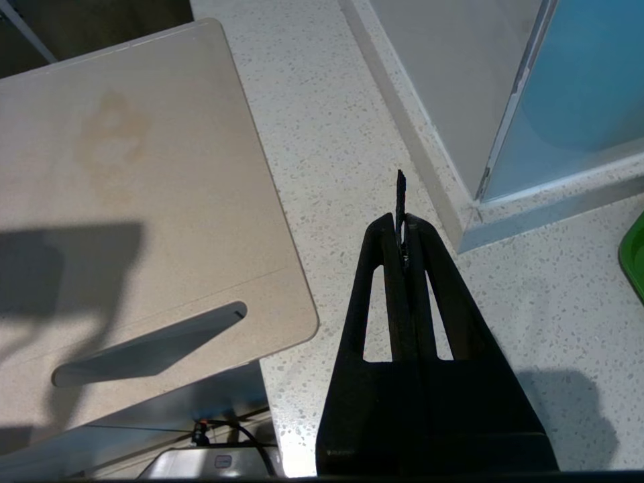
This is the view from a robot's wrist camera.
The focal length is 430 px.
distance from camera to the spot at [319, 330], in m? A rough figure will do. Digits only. 0.33
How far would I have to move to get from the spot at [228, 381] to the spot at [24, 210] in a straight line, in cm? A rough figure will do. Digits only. 24
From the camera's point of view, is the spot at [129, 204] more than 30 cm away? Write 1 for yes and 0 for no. 1
